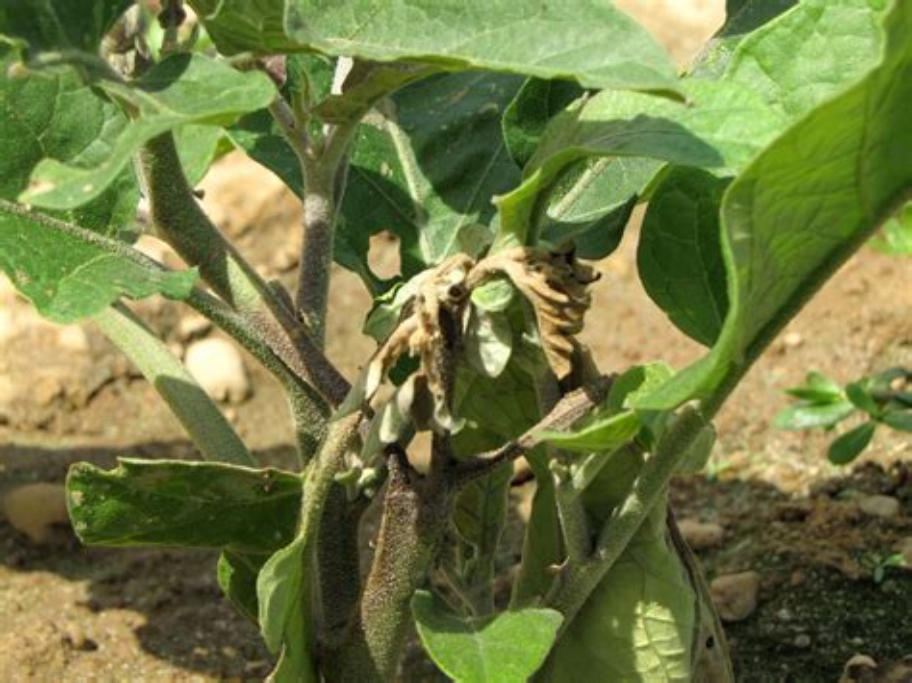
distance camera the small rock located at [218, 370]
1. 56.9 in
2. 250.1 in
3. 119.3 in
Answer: 1
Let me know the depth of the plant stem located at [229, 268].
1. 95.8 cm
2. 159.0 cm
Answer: 1
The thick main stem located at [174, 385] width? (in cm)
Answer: 1.3 cm
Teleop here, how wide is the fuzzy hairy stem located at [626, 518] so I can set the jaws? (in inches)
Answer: 0.4 in
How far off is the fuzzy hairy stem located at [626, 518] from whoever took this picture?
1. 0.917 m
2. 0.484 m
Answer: 1
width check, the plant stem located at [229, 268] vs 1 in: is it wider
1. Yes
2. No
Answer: 2
